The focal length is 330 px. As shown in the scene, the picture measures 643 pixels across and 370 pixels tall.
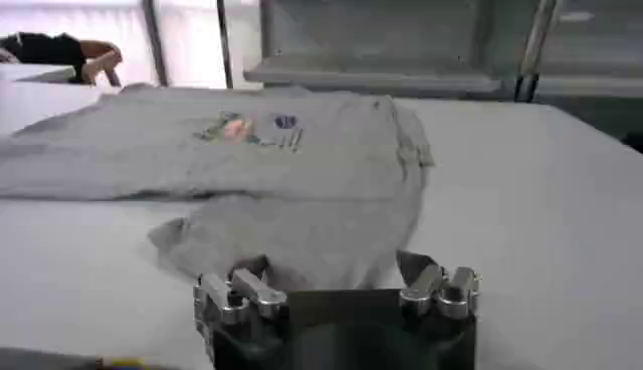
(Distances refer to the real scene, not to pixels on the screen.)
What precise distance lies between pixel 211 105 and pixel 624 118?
173.8 cm

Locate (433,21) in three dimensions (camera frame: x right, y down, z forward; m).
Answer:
(0.454, -0.711, 1.388)

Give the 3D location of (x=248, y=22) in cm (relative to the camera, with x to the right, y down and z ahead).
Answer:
(-31.4, -69.0, 135.5)

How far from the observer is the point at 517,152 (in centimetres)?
38.7

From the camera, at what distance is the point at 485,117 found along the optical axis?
1.616 ft

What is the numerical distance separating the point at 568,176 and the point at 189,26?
75.27 inches

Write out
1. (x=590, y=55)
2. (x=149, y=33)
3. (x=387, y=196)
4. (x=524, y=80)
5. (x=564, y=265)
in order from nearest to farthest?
(x=564, y=265)
(x=387, y=196)
(x=524, y=80)
(x=590, y=55)
(x=149, y=33)

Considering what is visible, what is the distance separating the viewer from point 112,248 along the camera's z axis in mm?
239

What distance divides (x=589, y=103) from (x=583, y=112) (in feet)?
0.13

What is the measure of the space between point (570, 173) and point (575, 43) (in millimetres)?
1225

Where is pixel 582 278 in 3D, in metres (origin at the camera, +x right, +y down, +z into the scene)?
(0.169, 0.057, 0.216)

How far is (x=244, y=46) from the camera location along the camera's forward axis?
1.27 metres

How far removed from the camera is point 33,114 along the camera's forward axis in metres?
0.49

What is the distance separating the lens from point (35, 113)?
495mm

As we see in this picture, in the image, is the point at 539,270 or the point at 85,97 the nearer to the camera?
the point at 539,270

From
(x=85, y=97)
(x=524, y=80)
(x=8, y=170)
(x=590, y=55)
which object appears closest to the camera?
(x=8, y=170)

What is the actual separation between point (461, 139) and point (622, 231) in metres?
0.20

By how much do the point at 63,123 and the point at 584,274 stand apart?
0.61 m

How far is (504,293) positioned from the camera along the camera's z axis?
20.5 centimetres

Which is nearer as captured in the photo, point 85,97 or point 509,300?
point 509,300

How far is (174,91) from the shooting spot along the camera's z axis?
1.952ft

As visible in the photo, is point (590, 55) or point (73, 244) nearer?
point (73, 244)

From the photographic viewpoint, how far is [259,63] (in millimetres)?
1212
